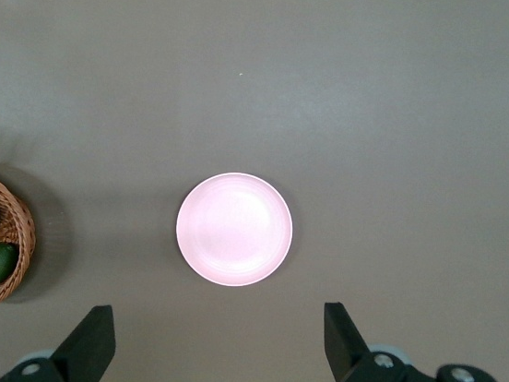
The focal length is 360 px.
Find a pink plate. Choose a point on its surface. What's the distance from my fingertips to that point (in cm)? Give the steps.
Where the fingertips would meet: at (219, 310), depth ≈ 16.4 cm
Pink plate: at (233, 220), depth ≈ 62.2 cm
Ahead = object depth − fingertip depth = 62.2 − 16.4 = 45.8 cm
Right of the fingertips ≈ -0.5 cm
Down from the fingertips ≈ 0.9 cm
Total distance = √(ahead² + right² + down²) = √(45.8² + (-0.5)² + 0.9²) = 45.8 cm
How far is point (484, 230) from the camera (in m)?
0.629
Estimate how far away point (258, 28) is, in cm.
59.5
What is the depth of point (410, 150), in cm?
61.5
